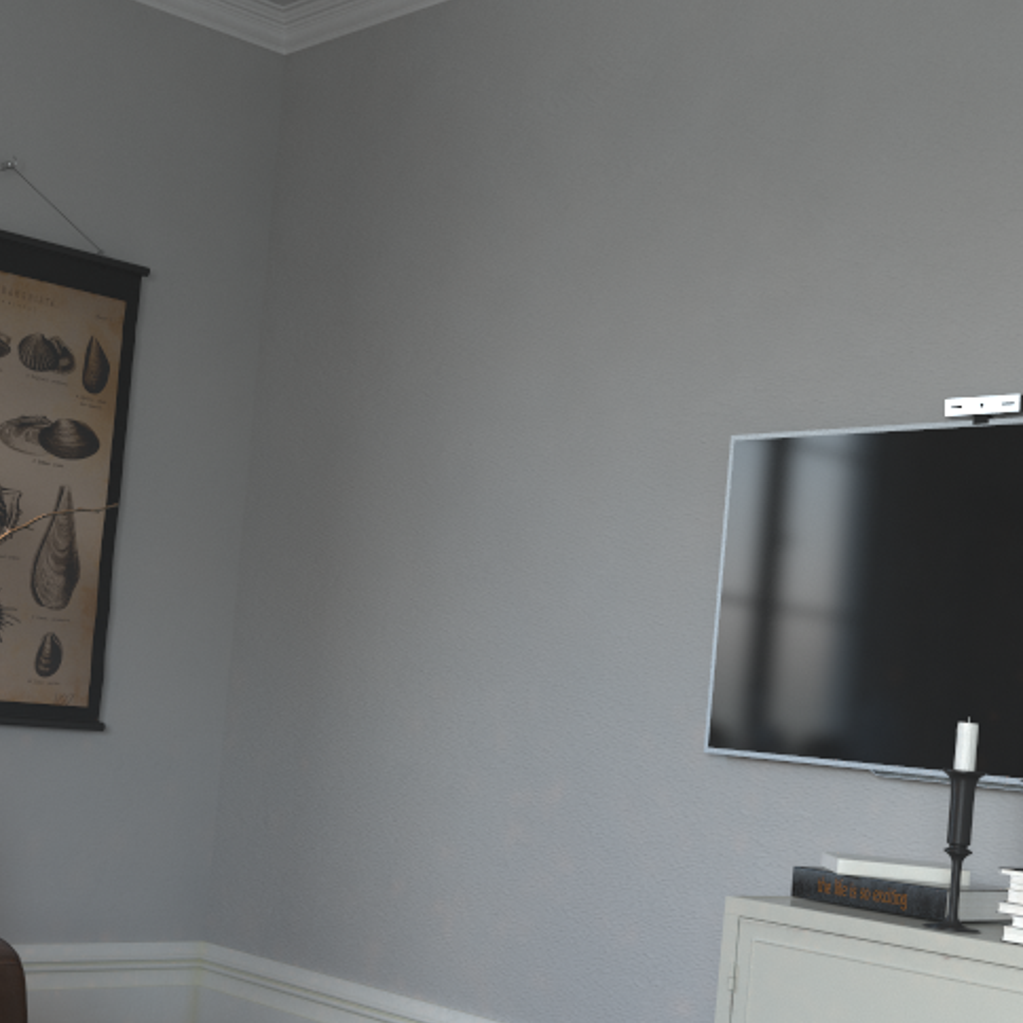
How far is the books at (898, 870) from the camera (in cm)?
296.4
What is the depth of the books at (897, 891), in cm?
294.6
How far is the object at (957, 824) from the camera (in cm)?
271.4
